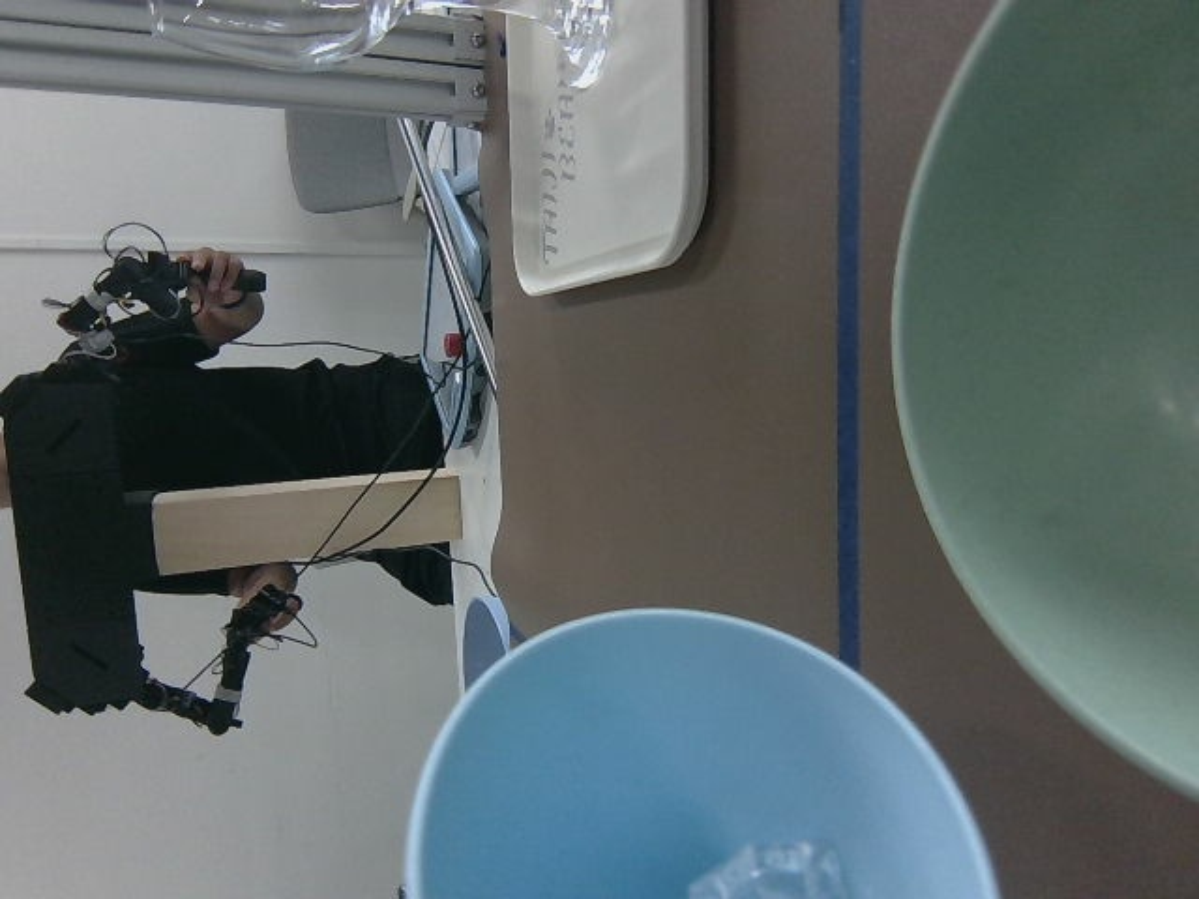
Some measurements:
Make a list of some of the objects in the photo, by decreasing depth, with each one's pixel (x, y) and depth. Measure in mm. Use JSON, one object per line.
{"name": "white tray", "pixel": [609, 178], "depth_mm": 422}
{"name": "green bowl", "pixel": [1046, 313], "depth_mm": 169}

